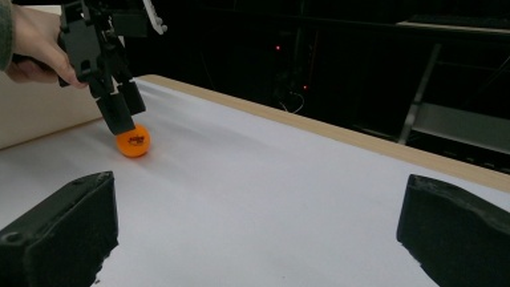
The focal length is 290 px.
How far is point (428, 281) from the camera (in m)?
0.214
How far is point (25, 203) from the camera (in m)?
0.281
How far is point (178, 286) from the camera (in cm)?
20.7
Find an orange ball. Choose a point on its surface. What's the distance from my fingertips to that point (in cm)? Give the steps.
Where the fingertips would meet: pixel (250, 176), depth ≈ 11.2 cm
Orange ball: pixel (133, 141), depth ≈ 34.5 cm
Forward = object depth − fingertip depth = 34.5 − 11.2 = 23.3 cm
Right of the fingertips ≈ -12.2 cm
Down from the fingertips ≈ -2.8 cm
Distance = √(forward² + right² + down²) = √(23.3² + (-12.2)² + (-2.8)²) = 26.4 cm
